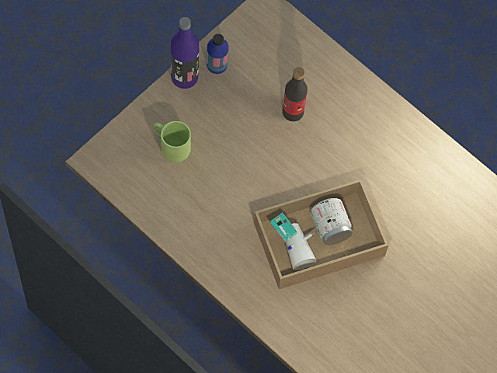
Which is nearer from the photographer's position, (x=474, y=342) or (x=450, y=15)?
(x=474, y=342)

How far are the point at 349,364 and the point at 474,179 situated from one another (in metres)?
0.639

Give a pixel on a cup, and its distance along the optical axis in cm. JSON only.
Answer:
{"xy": [300, 250], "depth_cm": 417.6}

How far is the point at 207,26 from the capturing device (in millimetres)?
5378

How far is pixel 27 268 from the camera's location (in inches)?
178.75

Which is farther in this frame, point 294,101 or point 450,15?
point 450,15

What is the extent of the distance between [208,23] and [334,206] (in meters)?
1.369

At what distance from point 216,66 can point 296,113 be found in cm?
26.2

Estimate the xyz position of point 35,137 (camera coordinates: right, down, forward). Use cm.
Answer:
(-69.0, -15.7, 518.3)

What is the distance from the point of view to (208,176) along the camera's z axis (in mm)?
4325

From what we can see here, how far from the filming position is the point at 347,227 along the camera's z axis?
419.5cm

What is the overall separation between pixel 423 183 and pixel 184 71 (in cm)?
71.6

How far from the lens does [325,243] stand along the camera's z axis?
421.9 cm

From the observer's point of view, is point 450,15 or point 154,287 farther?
point 450,15

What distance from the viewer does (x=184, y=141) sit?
4.362m

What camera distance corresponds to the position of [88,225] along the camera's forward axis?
5.065 metres

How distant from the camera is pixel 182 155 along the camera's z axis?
4310 millimetres

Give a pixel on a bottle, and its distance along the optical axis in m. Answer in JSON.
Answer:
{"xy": [185, 56], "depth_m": 4.264}

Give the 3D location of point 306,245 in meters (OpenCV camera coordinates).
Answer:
(0.151, 0.155, 4.189)
